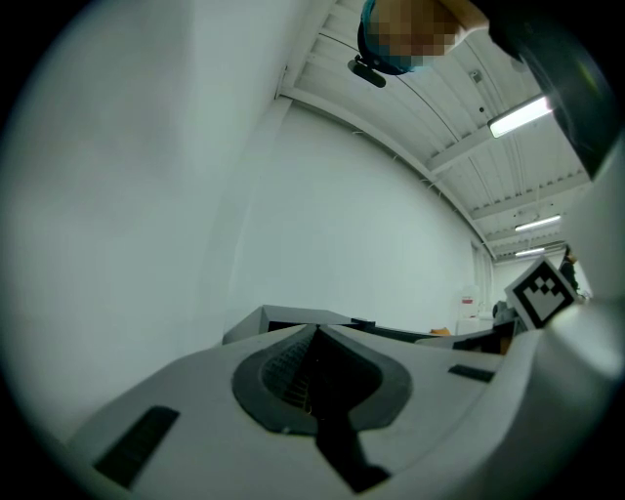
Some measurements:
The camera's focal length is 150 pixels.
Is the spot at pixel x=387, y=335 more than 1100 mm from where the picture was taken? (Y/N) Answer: N.
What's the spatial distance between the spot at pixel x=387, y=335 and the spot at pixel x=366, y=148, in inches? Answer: 66.1 in.
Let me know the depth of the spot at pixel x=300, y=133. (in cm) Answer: 104.3 cm.
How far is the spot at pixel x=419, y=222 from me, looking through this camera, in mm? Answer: 1495 mm.
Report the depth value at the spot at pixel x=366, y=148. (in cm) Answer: 134.4 cm.
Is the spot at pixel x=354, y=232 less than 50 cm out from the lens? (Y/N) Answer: N.
